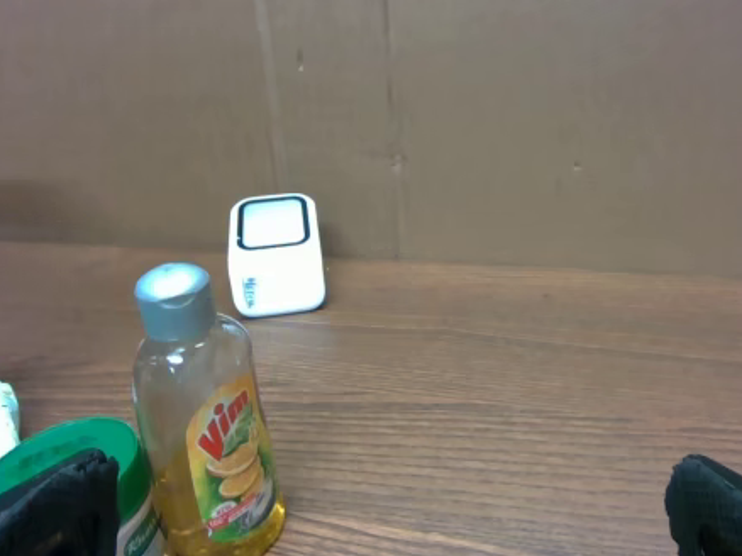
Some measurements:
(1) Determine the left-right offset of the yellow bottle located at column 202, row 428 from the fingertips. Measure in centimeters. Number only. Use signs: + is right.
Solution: -9.3
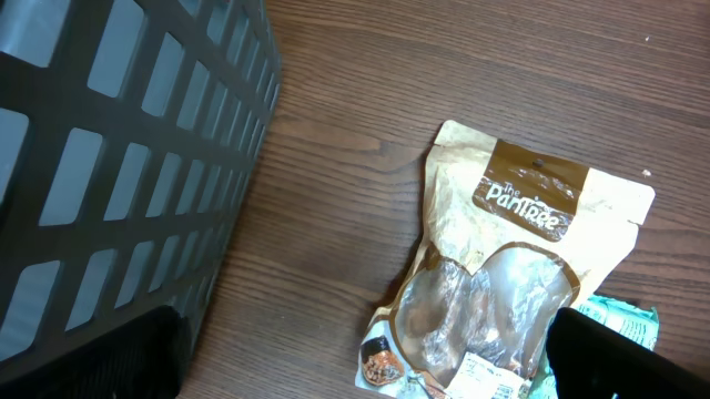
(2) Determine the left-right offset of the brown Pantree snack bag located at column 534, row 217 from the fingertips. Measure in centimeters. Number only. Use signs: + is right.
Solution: +13.0
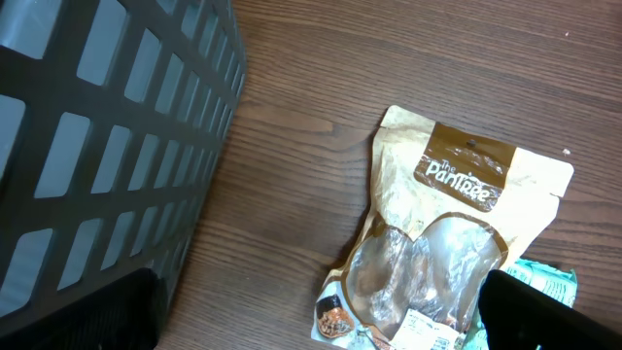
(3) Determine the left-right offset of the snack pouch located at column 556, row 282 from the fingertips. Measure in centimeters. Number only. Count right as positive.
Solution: +20.6
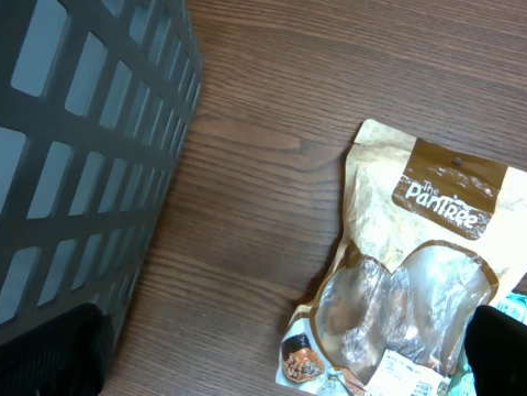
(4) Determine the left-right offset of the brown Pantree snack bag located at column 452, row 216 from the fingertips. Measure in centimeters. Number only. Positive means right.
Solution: +13.0
